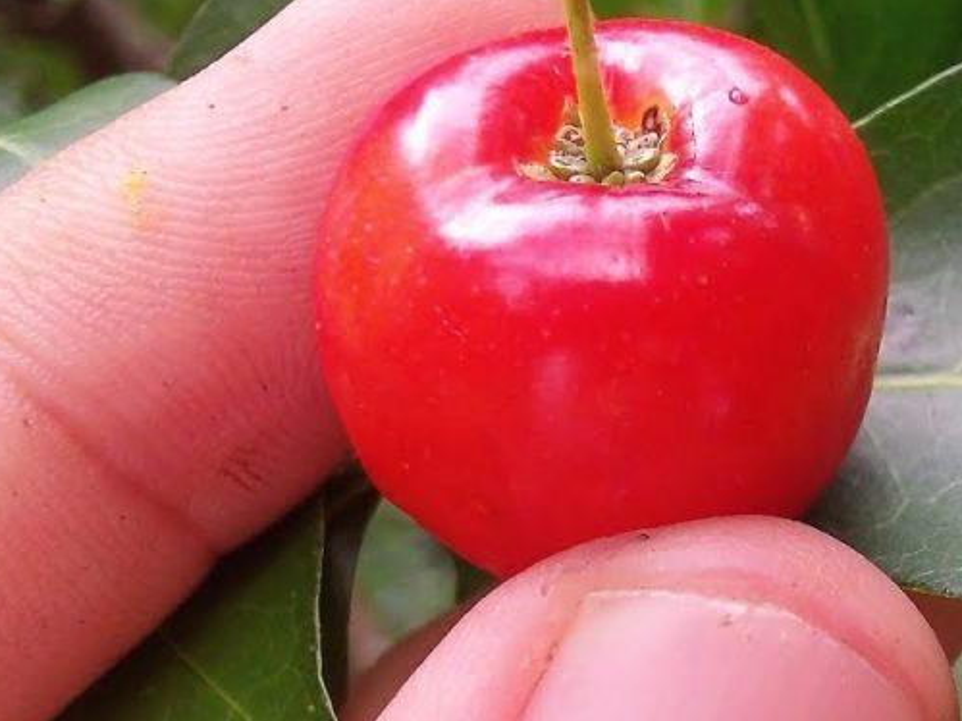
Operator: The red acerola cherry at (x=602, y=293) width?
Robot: About 22 millimetres
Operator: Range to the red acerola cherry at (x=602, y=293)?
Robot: About 83 millimetres
